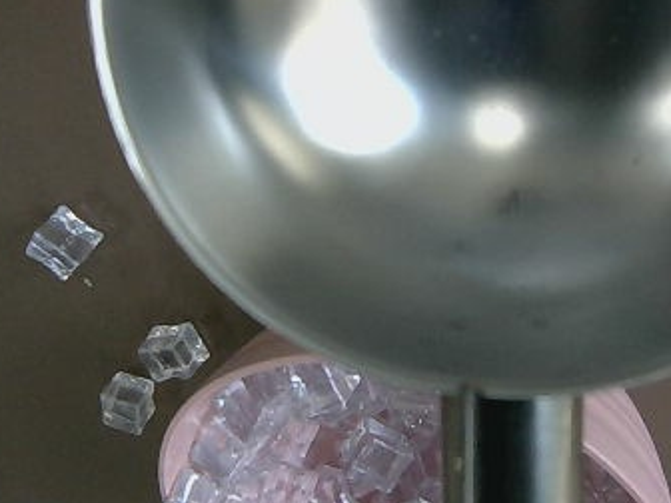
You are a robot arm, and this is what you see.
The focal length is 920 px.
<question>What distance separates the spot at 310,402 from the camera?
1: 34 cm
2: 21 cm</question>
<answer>1</answer>
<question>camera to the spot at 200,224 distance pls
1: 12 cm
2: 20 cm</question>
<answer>1</answer>
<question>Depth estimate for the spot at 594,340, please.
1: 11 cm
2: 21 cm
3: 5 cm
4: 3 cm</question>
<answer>1</answer>
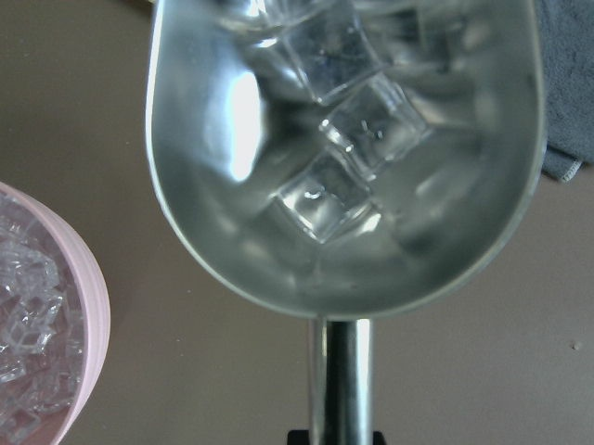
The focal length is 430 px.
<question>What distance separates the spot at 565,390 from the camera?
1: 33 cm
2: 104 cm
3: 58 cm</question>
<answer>1</answer>
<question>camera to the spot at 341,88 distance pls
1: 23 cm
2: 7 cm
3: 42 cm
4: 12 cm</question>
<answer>4</answer>
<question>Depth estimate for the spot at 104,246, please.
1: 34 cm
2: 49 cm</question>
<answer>1</answer>
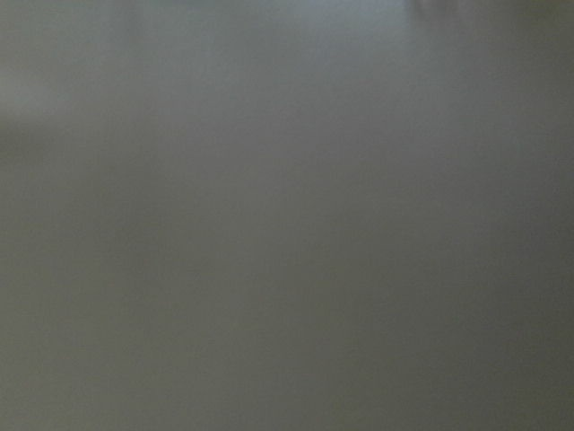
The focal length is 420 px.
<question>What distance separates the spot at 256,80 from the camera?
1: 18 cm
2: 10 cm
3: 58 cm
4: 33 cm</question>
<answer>4</answer>
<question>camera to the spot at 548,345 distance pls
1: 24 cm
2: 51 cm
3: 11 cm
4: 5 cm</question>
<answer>1</answer>
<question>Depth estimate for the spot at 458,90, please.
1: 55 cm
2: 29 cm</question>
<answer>2</answer>
